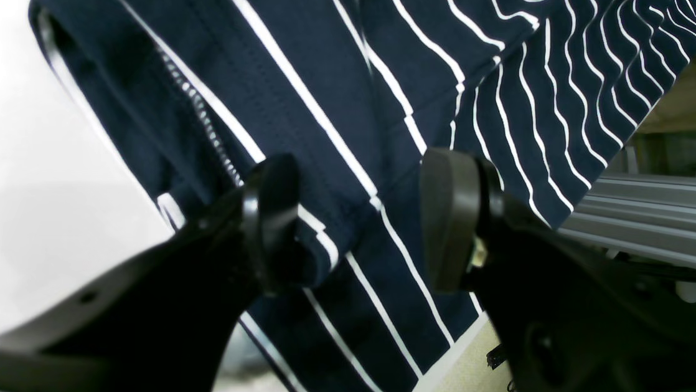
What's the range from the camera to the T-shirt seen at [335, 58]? 128 mm
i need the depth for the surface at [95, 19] 96 mm
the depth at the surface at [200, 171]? 116 mm
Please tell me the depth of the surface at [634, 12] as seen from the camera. 252 mm
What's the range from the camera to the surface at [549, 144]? 214 mm
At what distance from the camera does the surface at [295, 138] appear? 125 mm
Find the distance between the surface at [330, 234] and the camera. 127 mm
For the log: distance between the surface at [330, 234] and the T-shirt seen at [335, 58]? 66 mm
